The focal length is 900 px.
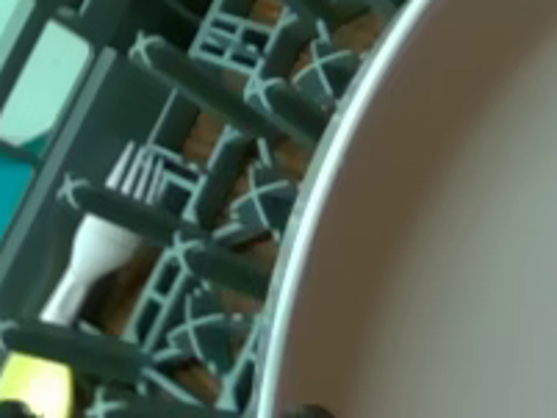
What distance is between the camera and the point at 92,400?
1.142 ft

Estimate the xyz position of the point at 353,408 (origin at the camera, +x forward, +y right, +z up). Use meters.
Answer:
(0.123, 0.009, -0.026)

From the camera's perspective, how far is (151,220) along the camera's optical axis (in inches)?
12.80

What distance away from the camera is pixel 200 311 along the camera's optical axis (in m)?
0.336

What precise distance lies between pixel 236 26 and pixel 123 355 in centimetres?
14.1

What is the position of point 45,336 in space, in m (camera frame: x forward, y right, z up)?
(0.300, -0.079, -0.043)

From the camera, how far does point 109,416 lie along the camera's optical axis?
25.9 centimetres

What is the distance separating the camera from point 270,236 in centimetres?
34.1

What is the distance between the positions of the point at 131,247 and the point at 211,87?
8.0 centimetres

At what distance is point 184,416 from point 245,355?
0.043 meters

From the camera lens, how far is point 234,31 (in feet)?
1.228

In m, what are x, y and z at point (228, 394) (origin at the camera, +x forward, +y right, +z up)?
(0.328, -0.019, -0.066)

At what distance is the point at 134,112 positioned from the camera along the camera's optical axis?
0.364 meters

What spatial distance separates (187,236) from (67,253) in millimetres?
53

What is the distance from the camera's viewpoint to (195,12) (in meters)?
0.376

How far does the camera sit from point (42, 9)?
319mm
